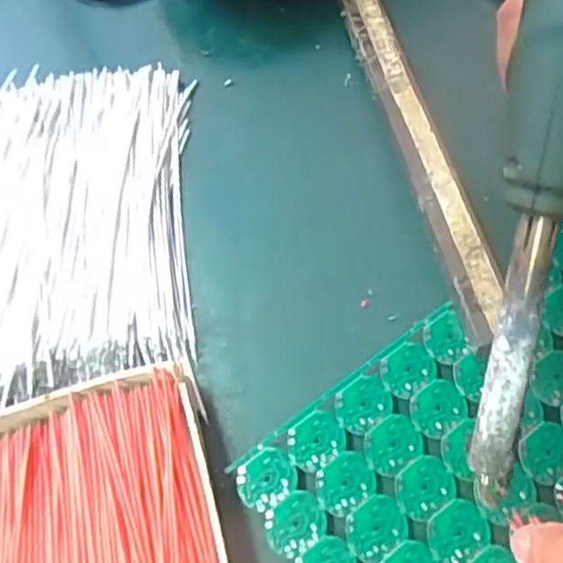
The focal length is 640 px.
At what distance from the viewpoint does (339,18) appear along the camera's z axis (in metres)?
0.322

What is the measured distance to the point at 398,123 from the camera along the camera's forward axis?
11.10 inches

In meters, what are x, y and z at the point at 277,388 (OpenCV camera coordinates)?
(0.000, 0.042, 0.266)

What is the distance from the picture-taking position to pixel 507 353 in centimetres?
19.3

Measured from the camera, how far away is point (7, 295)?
11.01 inches

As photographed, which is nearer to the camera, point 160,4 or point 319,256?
point 319,256

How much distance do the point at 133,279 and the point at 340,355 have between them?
0.306 feet

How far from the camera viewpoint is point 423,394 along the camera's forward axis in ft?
0.810

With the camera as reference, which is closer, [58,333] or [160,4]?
[58,333]

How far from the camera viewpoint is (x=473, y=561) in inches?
8.81

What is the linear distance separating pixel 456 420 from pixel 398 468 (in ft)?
0.093

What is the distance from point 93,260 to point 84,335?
3.3cm

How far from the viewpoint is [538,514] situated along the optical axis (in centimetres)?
22.5

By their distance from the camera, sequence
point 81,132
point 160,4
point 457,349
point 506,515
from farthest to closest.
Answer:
point 160,4 → point 81,132 → point 457,349 → point 506,515

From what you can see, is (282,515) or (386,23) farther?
(386,23)

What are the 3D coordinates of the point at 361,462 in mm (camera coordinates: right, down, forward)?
(30, 66, 242)

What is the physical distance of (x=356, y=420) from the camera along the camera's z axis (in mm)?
247

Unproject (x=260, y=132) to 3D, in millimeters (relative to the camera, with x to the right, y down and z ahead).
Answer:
(-10, -74, 312)

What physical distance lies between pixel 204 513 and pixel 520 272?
0.139 meters

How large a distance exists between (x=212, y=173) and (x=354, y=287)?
0.298ft

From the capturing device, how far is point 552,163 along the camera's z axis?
0.172 m

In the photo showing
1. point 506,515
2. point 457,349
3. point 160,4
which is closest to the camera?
point 506,515

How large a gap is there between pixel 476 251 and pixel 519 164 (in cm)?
7.4
